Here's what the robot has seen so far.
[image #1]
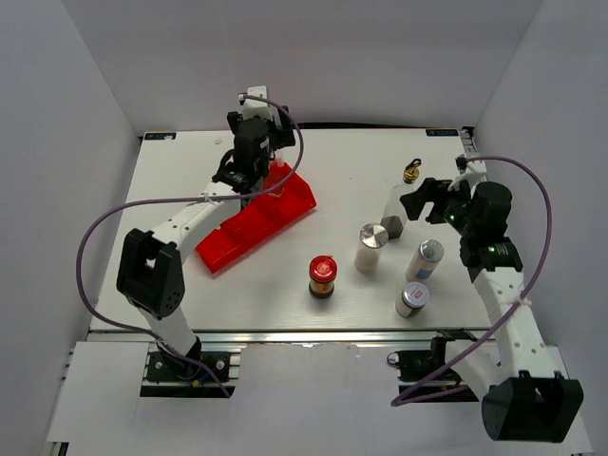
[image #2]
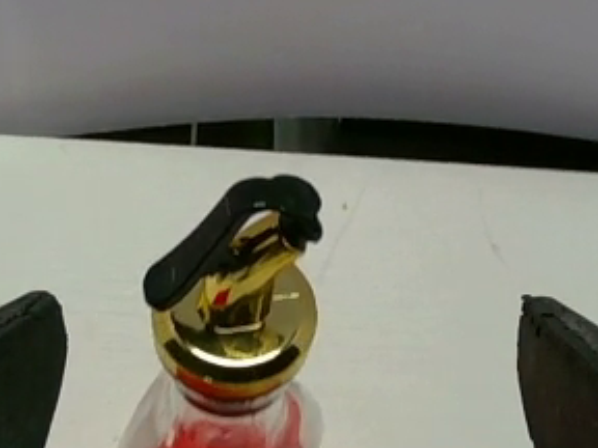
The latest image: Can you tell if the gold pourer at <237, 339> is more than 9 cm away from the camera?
yes
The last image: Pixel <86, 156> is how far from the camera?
Along the camera's viewing axis, pixel <86, 156> is 51.9 cm out.
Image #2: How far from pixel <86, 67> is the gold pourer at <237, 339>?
In the real scene, the gold pourer at <237, 339> and pixel <86, 67> are separated by 39.2 cm, point to point.
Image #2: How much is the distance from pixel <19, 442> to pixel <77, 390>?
A straight line from pixel <19, 442> to pixel <77, 390> would be 31.9 cm long.
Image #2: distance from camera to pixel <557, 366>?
Relative to the camera, pixel <557, 366> sits at a depth of 12.2 cm.
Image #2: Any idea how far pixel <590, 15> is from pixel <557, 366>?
The Euclidean distance from pixel <590, 15> to pixel <557, 366> measures 42.9 cm.
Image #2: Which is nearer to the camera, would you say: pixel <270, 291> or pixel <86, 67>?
Of pixel <270, 291> and pixel <86, 67>, nearest the camera position is pixel <270, 291>.
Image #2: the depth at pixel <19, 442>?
The camera is separated from pixel <19, 442> by 12.7 cm.
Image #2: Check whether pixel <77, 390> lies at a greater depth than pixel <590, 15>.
no
